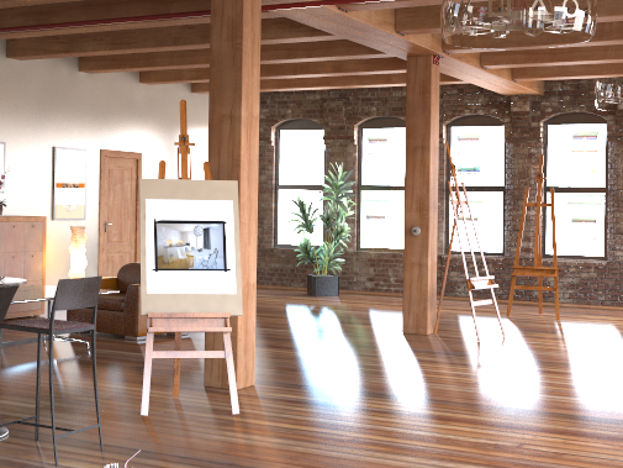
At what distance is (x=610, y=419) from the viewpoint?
302 inches

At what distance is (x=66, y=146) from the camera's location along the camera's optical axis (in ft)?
45.9

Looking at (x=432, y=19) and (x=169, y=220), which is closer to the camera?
(x=169, y=220)

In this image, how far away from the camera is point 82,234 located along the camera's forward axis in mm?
13258

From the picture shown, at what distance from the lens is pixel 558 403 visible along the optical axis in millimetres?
8224

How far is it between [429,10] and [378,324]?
416 cm

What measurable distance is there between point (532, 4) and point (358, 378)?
4219 mm

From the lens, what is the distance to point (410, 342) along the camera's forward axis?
11.6 metres

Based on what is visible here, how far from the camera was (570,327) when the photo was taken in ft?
44.3

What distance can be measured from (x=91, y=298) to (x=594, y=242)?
11.7 metres

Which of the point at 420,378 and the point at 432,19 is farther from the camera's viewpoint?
the point at 432,19

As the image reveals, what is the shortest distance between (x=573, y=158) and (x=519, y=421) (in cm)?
973

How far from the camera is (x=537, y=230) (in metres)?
14.7

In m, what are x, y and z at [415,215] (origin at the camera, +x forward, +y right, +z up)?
(12.30, 1.13, 0.21)

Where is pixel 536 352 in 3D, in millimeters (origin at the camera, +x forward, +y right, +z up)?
(11073, 2179, -1153)

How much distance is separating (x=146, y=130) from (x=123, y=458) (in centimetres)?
1025

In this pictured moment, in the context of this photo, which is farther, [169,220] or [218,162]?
[218,162]

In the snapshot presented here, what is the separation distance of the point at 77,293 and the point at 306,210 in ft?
37.4

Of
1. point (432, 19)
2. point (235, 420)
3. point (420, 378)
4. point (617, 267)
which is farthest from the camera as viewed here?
point (617, 267)

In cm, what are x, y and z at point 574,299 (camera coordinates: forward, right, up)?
(1644, 378, -94)

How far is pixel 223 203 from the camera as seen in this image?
7601 millimetres

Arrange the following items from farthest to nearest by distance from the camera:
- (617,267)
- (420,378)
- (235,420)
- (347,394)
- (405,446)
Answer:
(617,267), (420,378), (347,394), (235,420), (405,446)

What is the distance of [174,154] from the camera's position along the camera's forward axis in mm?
16467
